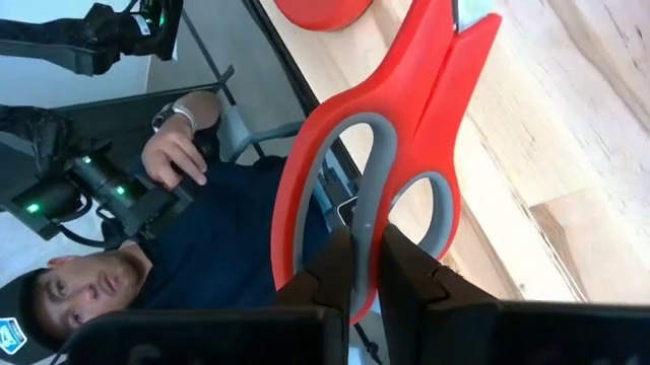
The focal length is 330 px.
What depth does the camera see point (564, 20) at? 19.7cm
quick q: the person @ (194, 218) under 100cm from the cam? Yep
If I'm looking through this camera, how far away is point (394, 316)? 7.4cm
Point (533, 134) is how far from the camera? 22.9cm
From where the camera sits, does point (328, 256) lie nearer than point (630, 204)? Yep
Say the depth of point (561, 287). 25.0cm
From this vantage point, how far off is point (593, 236)? 22.3cm
